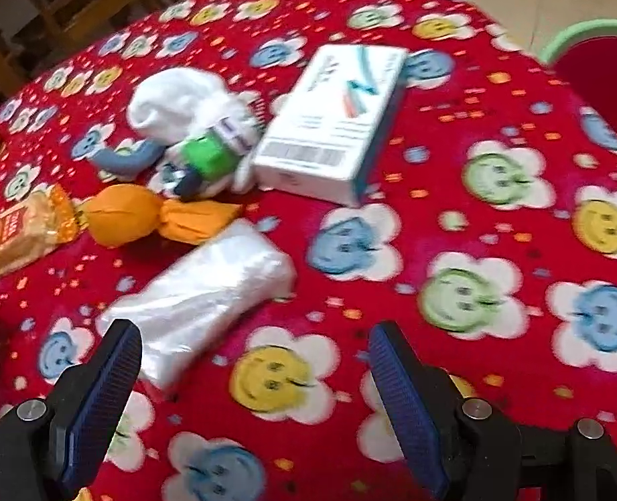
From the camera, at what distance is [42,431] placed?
0.06 meters

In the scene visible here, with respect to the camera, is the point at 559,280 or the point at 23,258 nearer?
the point at 559,280

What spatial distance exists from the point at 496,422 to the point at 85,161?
0.27 meters

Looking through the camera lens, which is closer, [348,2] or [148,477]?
[148,477]

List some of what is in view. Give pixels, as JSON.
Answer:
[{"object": "clear plastic bag", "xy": [201, 297]}]

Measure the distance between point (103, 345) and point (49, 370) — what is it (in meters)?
0.11

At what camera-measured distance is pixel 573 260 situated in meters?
0.14

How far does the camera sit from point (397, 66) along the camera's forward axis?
18.5 cm

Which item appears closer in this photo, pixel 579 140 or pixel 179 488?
pixel 179 488

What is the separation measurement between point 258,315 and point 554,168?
0.464 ft

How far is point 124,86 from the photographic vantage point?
11.31 inches

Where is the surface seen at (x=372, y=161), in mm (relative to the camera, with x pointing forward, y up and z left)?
(176, 38, -28)

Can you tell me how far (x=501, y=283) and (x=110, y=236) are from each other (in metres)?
0.16

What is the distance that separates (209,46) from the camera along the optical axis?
0.28 metres

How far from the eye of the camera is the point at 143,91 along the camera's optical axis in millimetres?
178

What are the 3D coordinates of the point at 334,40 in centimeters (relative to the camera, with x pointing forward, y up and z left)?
(24.6, 13.6, -2.0)

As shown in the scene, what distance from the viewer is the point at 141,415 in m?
0.14

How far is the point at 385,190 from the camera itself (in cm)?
17.5
